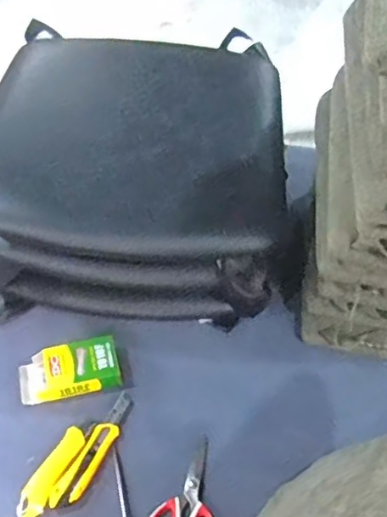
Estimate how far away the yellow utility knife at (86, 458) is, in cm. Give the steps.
Opposite edges: (127, 393), (56, 508)
True size across the line of sight ≈ 19.6 cm
Size in pixels = √((127 − 56)² + (508 − 393)²) = 135 px
Focal length ≈ 610 px
Depth = focal length × true size / size in pixels = 610 × 19.6 / 135 = 88.6 cm
